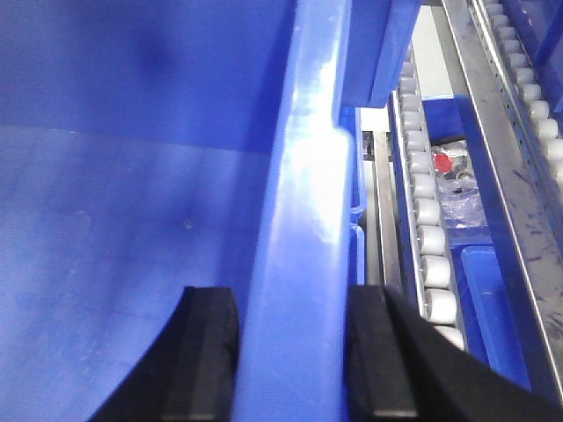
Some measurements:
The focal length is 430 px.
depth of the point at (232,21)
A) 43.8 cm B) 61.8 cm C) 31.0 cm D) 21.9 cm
D
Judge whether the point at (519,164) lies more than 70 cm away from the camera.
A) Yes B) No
B
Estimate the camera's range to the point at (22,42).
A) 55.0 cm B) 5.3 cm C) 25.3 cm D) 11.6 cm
C
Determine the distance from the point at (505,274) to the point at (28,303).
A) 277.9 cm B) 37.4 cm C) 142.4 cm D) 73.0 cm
B
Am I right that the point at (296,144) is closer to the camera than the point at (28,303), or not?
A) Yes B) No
A
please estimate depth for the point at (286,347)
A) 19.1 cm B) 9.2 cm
B
